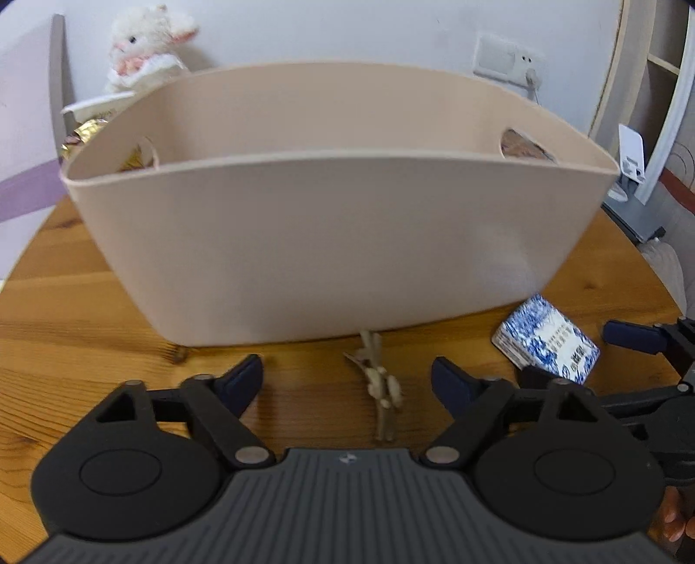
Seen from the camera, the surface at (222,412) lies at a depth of 76 millimeters.
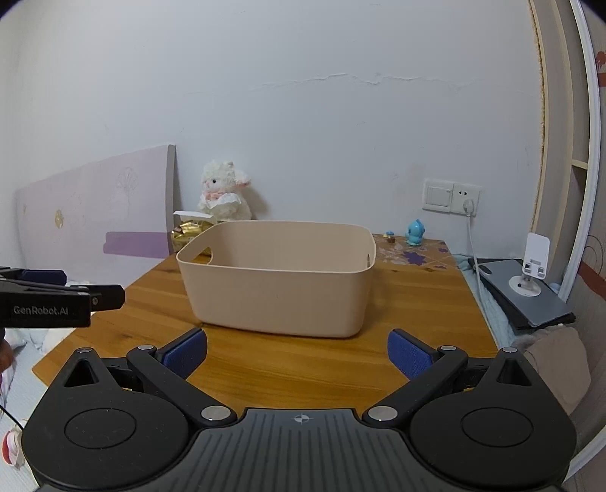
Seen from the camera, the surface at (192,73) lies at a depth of 707 millimeters.
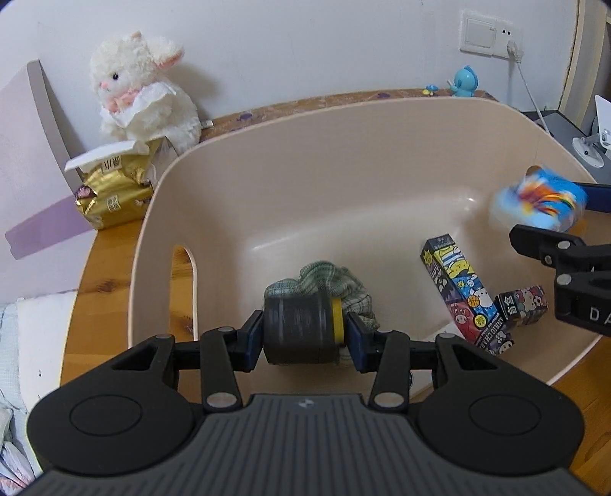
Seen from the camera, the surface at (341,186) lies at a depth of 245 millimeters.
